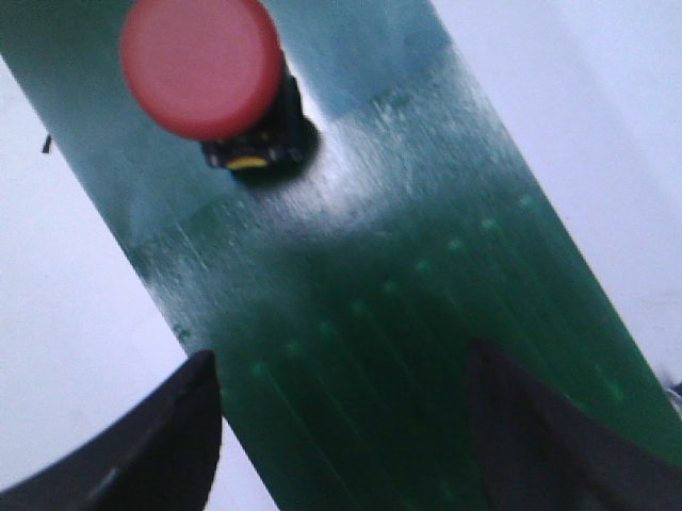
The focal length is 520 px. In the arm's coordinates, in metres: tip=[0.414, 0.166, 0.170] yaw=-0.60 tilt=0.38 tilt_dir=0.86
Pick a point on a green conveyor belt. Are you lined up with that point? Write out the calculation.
Green conveyor belt: at (339, 281)
Where the gripper would land: (339, 332)
Offset right in the picture ≈ 0.001 m
Offset up in the picture ≈ 0.019 m
Picture right, in the arm's axes = (cos(yaw), sin(yaw)) = (cos(-0.60), sin(-0.60)) = (0.825, -0.565)
Picture up, in the arm's axes = (-sin(yaw), cos(yaw)) = (0.565, 0.825)
Move = offset right × picture right + offset up × picture up = 0.001 × (0.825, -0.565) + 0.019 × (0.565, 0.825) = (0.012, 0.015) m
New position = tip + move = (0.414, 0.166) + (0.012, 0.015) = (0.426, 0.181) m
Distance to move = √(0.012² + 0.015²) = 0.019 m
Lined up (within 0.02 m)? 0.019 < 0.02, so yes
